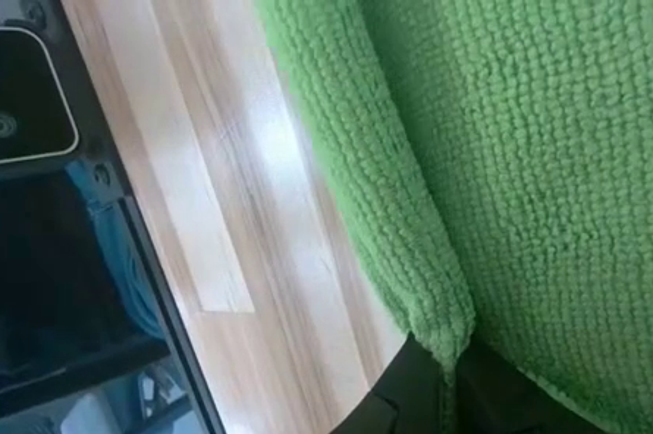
For the TCP to aim directly at the green towel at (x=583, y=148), the required in-plane correction is 2 cm right and 5 cm up.
The z-distance from the camera to the green towel is 8 cm.
